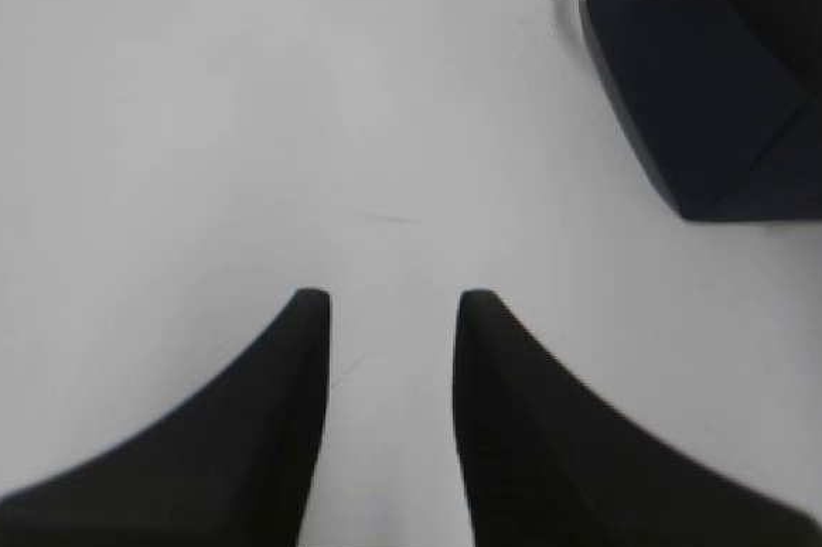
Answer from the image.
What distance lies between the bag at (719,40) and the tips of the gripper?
14.0 in
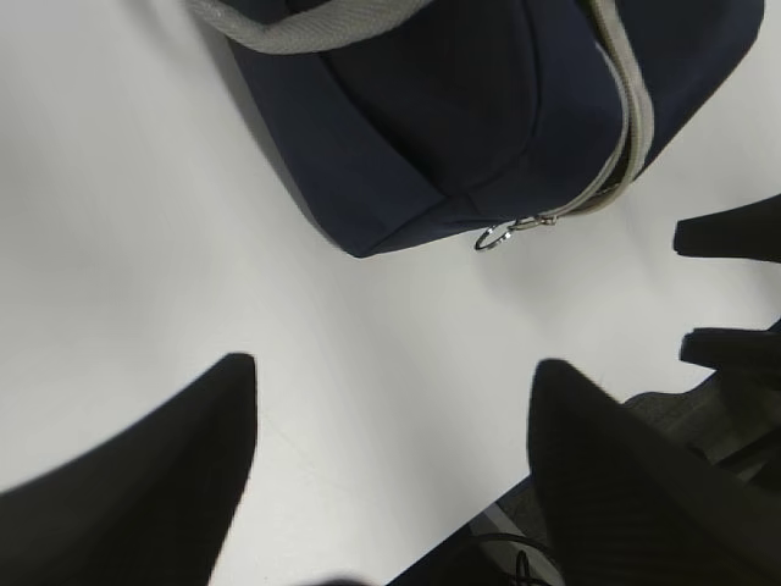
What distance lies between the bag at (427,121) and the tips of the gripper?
5.5 in
